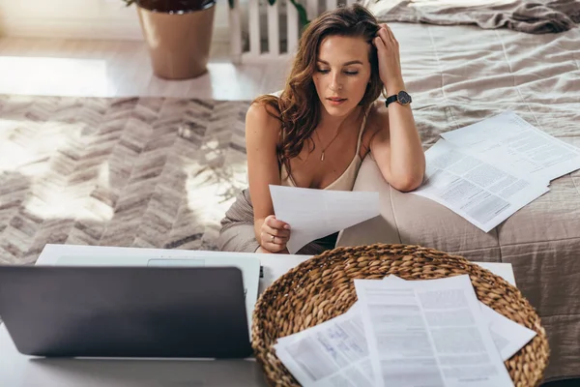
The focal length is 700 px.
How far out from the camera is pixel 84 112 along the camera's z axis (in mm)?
3029

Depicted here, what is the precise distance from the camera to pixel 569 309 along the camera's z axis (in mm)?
1555

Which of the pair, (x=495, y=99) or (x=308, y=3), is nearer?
(x=495, y=99)

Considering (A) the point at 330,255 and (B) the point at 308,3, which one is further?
(B) the point at 308,3

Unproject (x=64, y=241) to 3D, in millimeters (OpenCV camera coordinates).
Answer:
(-747, 158, 2330)

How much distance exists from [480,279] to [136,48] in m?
2.81

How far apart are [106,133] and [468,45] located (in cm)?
149

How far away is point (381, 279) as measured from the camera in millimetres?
1193

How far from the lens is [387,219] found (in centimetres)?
150

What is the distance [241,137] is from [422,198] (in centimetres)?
144

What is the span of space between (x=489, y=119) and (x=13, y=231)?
5.20 ft

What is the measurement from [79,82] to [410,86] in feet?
5.97

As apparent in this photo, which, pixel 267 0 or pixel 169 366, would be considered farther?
pixel 267 0

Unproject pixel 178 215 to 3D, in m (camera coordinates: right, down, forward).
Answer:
(-0.39, 0.08, 2.46)

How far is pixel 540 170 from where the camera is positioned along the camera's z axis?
162cm

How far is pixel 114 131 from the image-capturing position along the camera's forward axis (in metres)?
2.92

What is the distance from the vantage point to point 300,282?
1181 mm

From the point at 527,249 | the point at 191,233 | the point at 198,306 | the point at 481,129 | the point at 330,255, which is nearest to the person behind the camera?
the point at 198,306

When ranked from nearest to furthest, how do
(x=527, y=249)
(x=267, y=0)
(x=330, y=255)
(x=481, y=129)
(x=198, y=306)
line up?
(x=198, y=306), (x=330, y=255), (x=527, y=249), (x=481, y=129), (x=267, y=0)

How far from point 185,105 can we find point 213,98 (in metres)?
0.14

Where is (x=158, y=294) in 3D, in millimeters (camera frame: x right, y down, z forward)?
(-181, 139, 967)

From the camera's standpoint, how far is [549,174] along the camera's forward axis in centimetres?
161

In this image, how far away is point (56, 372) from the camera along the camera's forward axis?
1063mm
